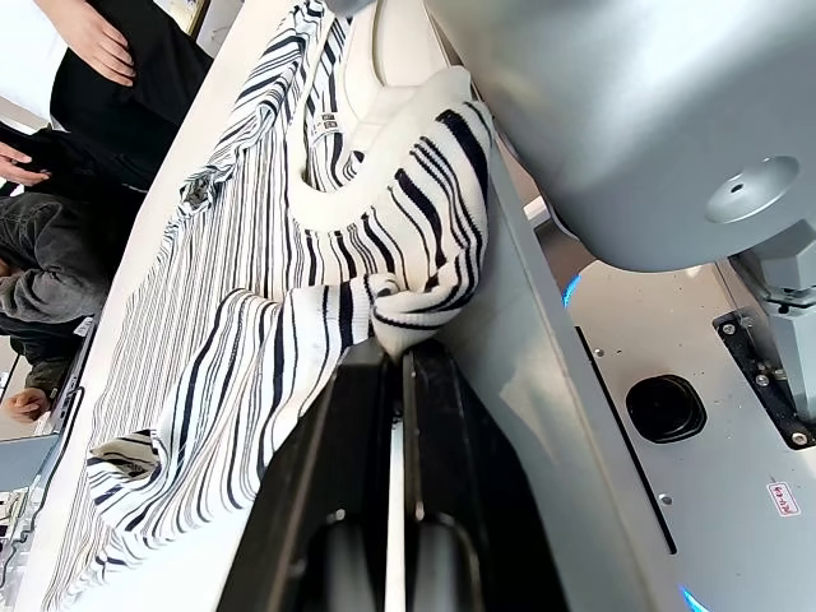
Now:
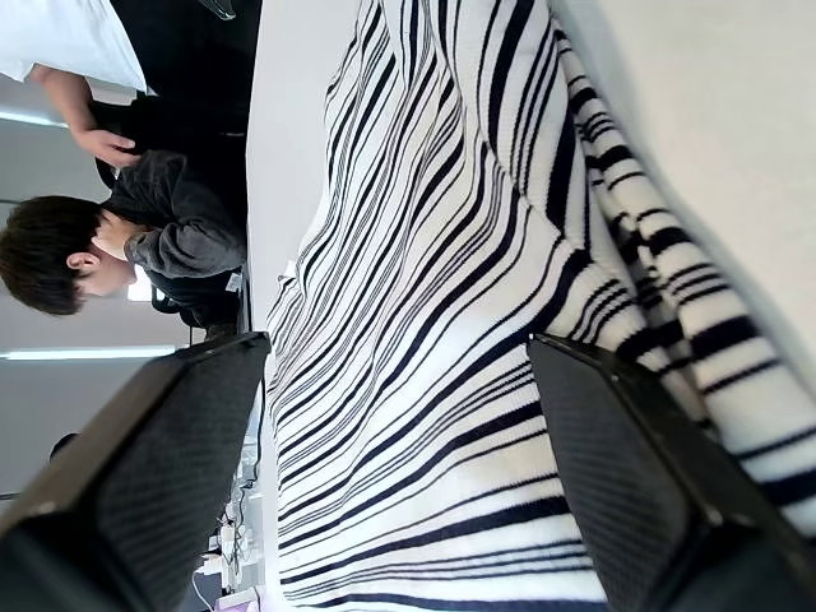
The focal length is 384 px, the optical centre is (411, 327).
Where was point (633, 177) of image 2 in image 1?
moved
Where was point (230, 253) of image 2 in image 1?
[86, 299]
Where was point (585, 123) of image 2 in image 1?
moved
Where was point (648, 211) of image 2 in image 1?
moved
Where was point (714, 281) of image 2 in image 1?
moved
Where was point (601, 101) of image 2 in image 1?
moved
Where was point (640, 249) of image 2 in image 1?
moved
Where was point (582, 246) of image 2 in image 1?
moved
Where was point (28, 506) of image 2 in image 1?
on the gripper
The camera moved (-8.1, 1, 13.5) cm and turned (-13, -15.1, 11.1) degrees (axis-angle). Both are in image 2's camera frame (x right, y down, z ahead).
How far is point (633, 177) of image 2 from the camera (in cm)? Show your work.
Same point in image 1: it moved, so can't triangulate
Estimated depth: about 8.2 cm
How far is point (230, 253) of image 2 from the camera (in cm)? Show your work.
Same point in image 1: (86, 299)
Lens distortion: small
Corrected for the turn = (86, 299) rotated by (13, 15.1, -11.1) degrees = (218, 267)
Shift in y = 267 - 253 = 14 px
Pixels from centre = 267 - 327 = -60 px
Depth = (focal length * move down - pixels from centre * move ahead) / shift = (384 * 1 - (-60) * 13.5) / 14 = (384 - (-810)) / 14 = 1194 / 14 = 85.3 cm
